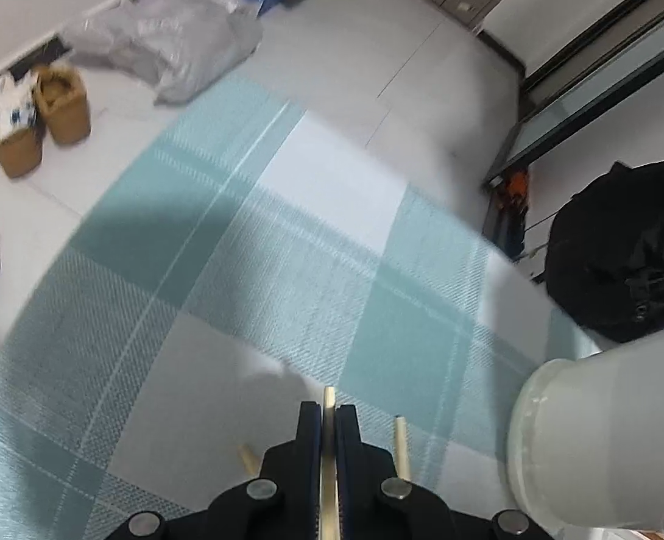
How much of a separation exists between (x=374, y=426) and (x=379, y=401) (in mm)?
12

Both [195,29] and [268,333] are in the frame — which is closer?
[268,333]

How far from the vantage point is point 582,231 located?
0.519 metres

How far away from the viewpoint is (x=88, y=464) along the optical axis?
10.2 centimetres

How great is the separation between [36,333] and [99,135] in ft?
2.156

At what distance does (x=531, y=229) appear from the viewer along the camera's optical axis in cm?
91.8

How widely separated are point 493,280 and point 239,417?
0.592 ft

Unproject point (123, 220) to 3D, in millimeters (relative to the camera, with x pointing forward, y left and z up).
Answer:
(145, 90, 24)

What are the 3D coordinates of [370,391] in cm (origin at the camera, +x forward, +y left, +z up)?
(16.5, -1.8, -5.5)

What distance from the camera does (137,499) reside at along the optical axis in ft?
0.345

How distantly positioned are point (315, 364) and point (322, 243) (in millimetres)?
59

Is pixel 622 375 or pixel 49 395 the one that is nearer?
pixel 49 395

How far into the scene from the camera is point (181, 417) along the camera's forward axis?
12.6 centimetres

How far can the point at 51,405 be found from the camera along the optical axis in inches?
4.09

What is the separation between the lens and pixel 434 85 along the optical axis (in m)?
1.227

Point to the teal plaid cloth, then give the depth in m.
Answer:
(130, 335), 0.129 m

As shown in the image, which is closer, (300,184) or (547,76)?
(300,184)

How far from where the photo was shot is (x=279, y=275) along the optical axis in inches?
6.58
